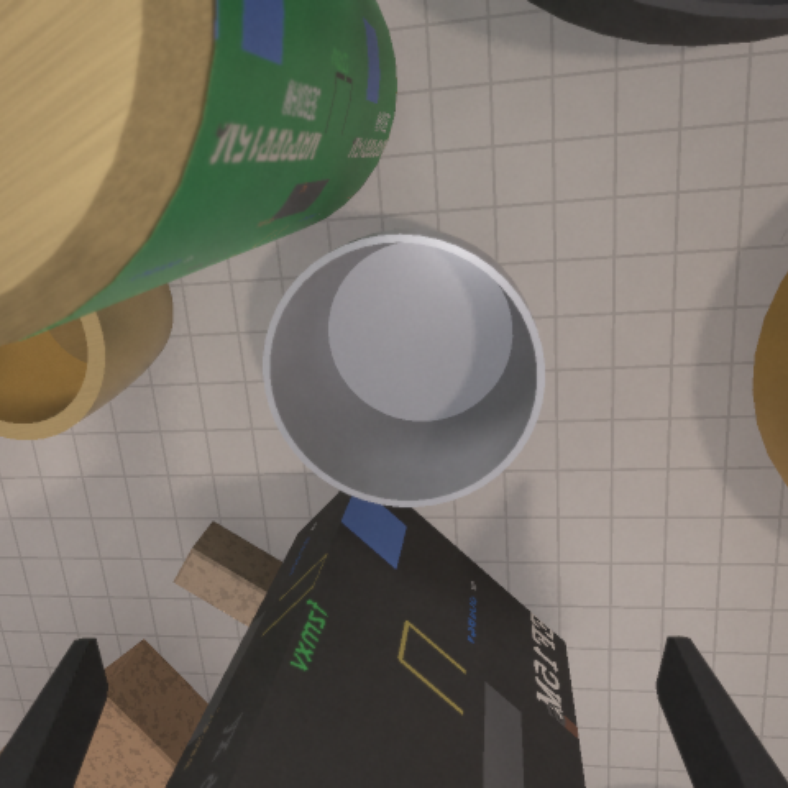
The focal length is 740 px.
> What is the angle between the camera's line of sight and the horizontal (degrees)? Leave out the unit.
71
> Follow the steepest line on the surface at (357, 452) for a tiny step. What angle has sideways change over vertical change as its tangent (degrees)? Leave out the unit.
4
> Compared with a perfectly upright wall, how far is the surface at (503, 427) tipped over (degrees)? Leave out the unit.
4
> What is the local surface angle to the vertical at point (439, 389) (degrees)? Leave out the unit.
90
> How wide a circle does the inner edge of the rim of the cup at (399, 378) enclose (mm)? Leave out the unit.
52
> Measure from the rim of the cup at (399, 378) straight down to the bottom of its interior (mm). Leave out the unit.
37
